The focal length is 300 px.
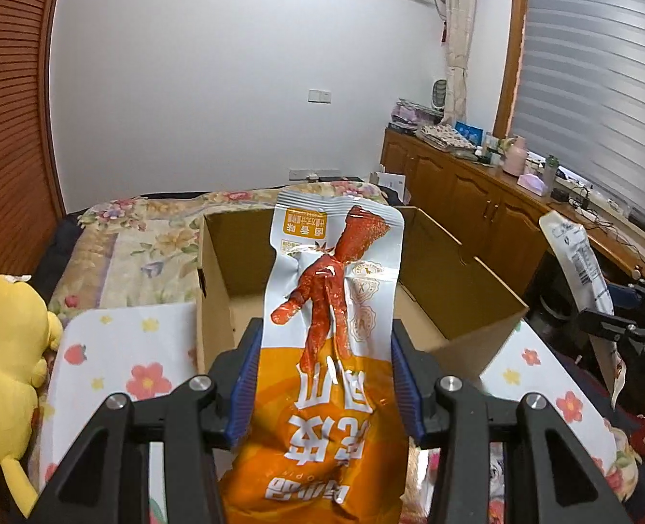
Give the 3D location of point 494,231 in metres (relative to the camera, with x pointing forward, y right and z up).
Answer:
(1.401, 0.922, 0.158)

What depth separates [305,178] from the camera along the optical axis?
7.248 ft

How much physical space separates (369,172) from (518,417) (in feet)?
8.08

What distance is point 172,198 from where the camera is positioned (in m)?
1.20

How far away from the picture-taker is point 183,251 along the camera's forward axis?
919 millimetres

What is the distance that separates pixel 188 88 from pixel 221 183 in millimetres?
728

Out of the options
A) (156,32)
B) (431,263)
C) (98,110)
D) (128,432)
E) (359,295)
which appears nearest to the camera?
(128,432)

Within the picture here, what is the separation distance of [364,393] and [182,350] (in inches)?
11.16

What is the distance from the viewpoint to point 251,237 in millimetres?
364

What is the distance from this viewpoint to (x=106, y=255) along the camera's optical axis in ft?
2.53

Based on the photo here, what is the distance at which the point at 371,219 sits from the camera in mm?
145

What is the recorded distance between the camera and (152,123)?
154.3 centimetres

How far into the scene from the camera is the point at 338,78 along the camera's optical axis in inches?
71.40

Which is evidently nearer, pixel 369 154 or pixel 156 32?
pixel 156 32

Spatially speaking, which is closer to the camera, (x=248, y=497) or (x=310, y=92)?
(x=248, y=497)

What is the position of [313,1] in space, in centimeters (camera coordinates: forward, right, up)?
(140.1, -7.4, 172.5)

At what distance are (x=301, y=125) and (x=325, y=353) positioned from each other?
2100 mm

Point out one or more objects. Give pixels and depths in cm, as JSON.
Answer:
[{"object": "open cardboard box", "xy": [456, 296], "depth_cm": 35.6}, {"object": "floral sheet", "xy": [138, 364], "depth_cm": 28.0}, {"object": "wooden cabinet", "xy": [486, 199], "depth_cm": 141.3}]
